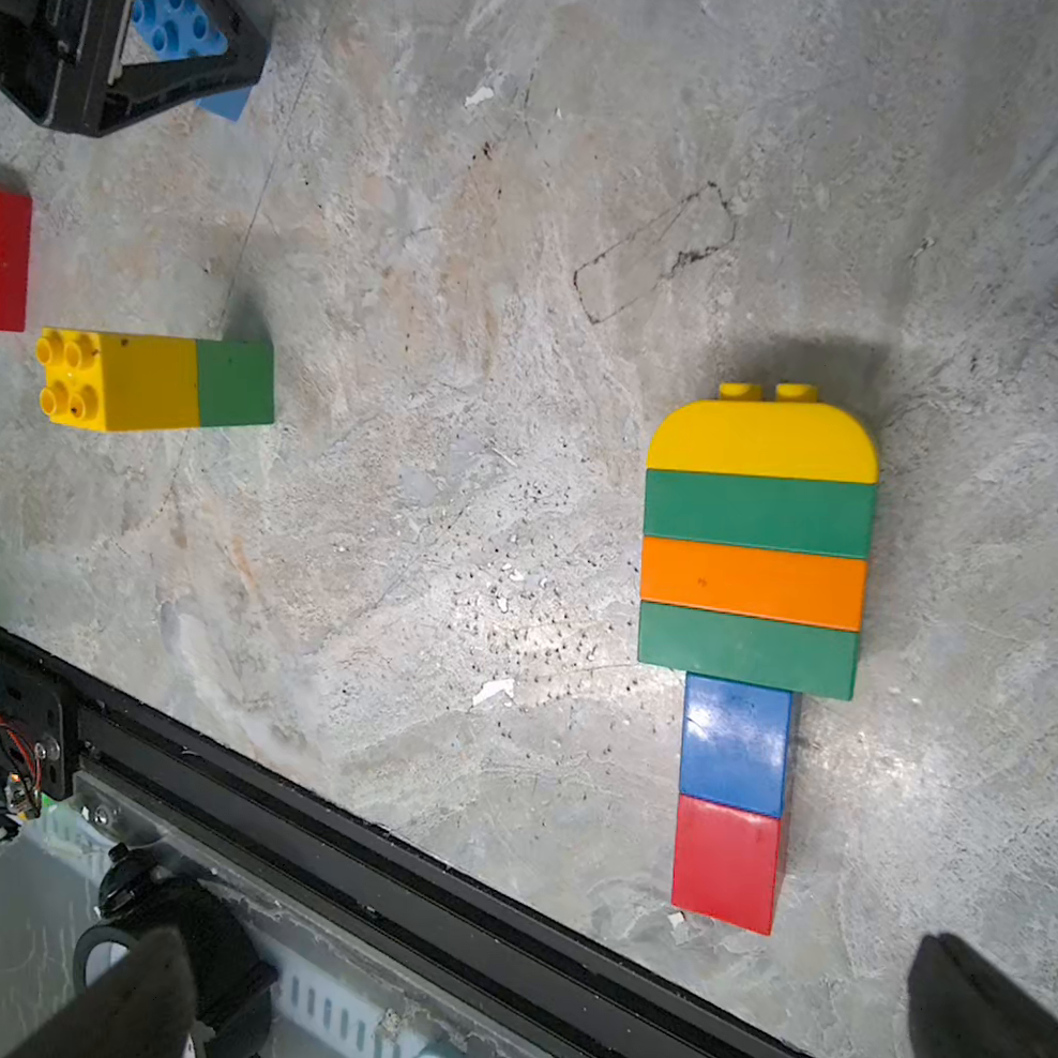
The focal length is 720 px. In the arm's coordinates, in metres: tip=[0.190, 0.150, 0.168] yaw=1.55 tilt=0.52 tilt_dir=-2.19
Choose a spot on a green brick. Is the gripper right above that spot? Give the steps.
Green brick: at (803, 659)
Going straight down, the gripper lands at: (740, 674)
Gap right in the image ~ 0.018 m
Gap up in the image ~ 0.007 m
Image right, in the arm's axes = (cos(yaw), sin(yaw)) = (cos(1.55), sin(1.55)) = (0.021, 1.000)
Image up, in the arm's axes = (-sin(yaw), cos(yaw)) = (-1.000, 0.021)
Move = gap right * image right + gap up * image up = 0.018 * (0.021, 1.000) + 0.007 * (-1.000, 0.021) = (-0.007, 0.018) m
Goal = tip + move = (0.190, 0.150) + (-0.007, 0.018) = (0.183, 0.168) m
Distance to move = sqrt((-0.007)**2 + 0.018**2) = 0.019 m
Lined up (within 0.02 m)? 0.019 < 0.02, so yes
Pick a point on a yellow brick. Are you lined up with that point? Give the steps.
Yellow brick: at (118, 381)
Going straight down, the gripper lands at: (740, 674)
Gap right in the image ~ -0.212 m
Gap up in the image ~ 0.082 m
Image right, in the arm's axes = (cos(yaw), sin(yaw)) = (cos(1.55), sin(1.55)) = (0.021, 1.000)
Image up, in the arm's axes = (-sin(yaw), cos(yaw)) = (-1.000, 0.021)
Move = gap right * image right + gap up * image up = -0.212 * (0.021, 1.000) + 0.082 * (-1.000, 0.021) = (-0.086, -0.210) m
Goal = tip + move = (0.190, 0.150) + (-0.086, -0.210) = (0.104, -0.060) m
Distance to move = sqrt((-0.086)**2 + (-0.210)**2) = 0.227 m
Lined up (within 0.02 m)? 0.227 >= 0.02, so no
